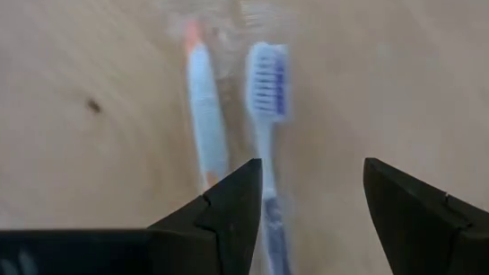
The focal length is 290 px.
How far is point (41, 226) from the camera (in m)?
0.11
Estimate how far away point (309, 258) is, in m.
0.13
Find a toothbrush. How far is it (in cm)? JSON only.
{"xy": [205, 113], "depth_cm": 11.5}
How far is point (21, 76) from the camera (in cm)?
10.8
